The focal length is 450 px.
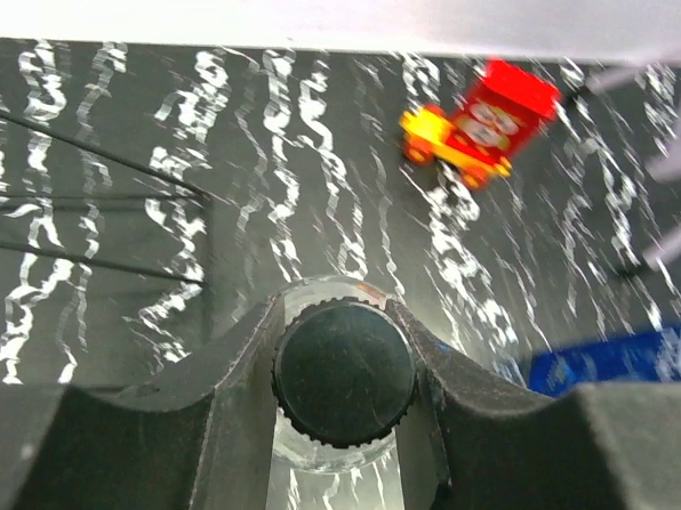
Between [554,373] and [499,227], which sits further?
[499,227]

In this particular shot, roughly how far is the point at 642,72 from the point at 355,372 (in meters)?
0.704

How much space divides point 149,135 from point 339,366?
403mm

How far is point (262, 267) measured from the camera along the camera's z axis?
0.410 m

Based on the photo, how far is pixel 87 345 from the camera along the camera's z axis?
0.361 metres

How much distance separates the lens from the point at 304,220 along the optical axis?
43.4 cm

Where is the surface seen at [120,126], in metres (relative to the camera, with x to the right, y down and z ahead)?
(-0.213, -0.125, 0.429)

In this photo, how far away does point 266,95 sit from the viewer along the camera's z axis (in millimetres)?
473

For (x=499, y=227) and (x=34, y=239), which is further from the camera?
(x=499, y=227)

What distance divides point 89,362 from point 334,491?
0.223m

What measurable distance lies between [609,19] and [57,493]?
0.686 meters

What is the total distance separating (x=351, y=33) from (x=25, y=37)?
0.335 meters

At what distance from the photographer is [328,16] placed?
0.481 m

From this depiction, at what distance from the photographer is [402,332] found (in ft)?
0.346

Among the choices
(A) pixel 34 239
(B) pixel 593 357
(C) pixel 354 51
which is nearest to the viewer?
(B) pixel 593 357

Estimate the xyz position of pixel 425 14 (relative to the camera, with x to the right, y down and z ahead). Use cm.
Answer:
(9.5, -26.9, 49.5)

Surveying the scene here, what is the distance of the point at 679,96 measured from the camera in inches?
23.65

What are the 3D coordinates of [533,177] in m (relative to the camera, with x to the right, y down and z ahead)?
(0.219, -0.088, 0.505)

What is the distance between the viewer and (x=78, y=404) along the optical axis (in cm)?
3.6

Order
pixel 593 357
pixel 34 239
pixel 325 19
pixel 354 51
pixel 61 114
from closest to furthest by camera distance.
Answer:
1. pixel 593 357
2. pixel 34 239
3. pixel 61 114
4. pixel 325 19
5. pixel 354 51

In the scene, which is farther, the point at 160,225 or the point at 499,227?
the point at 499,227

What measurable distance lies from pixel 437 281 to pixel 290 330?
35.0cm

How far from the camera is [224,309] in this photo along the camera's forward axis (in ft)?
1.283
